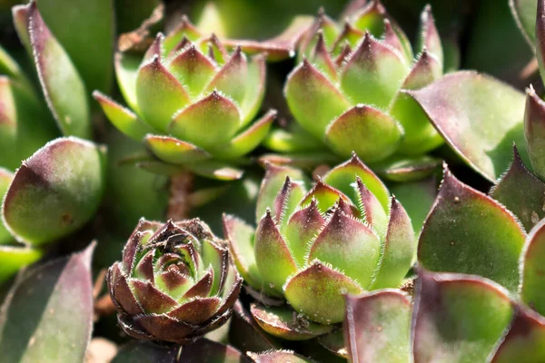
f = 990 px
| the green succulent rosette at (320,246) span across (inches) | 1.1 |
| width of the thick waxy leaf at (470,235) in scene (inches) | 0.6 |
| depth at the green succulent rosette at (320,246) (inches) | 6.2 |
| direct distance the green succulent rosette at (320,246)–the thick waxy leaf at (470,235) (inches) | 0.9 |
